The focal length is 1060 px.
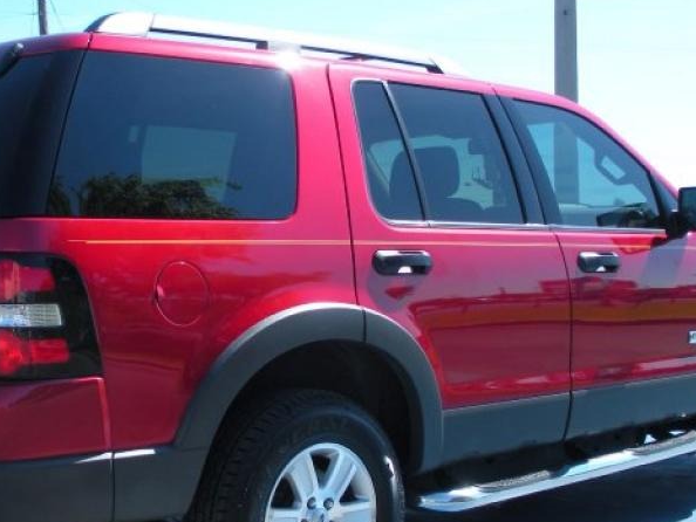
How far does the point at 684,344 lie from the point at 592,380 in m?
0.76

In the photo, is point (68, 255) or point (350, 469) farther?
point (350, 469)

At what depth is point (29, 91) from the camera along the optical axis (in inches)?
126

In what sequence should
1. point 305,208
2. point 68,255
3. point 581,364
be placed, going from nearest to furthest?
point 68,255
point 305,208
point 581,364

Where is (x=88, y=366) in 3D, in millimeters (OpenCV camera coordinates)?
(-731, 299, 2961)

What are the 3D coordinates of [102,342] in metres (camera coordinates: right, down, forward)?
(-0.69, 0.23, 2.97)

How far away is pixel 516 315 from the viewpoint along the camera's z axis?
4204 millimetres

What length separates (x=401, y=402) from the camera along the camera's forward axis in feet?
13.0

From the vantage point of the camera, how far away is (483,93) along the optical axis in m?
4.57

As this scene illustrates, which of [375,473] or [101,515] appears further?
[375,473]

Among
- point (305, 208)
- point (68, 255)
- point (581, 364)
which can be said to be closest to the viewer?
point (68, 255)

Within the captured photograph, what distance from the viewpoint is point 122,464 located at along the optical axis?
3.03 m

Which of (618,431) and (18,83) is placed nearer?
(18,83)

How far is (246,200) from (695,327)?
2656 mm

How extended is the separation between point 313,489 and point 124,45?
1.57 m

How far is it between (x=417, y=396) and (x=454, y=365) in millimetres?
224

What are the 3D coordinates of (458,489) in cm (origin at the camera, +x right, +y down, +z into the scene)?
(41, 86, 404)

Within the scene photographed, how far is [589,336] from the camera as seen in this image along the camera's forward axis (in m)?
4.54

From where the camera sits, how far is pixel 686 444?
5.02 metres

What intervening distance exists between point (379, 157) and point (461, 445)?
1.12 metres

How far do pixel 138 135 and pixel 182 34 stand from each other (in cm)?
53

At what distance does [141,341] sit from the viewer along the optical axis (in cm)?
305

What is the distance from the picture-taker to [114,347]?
2994mm
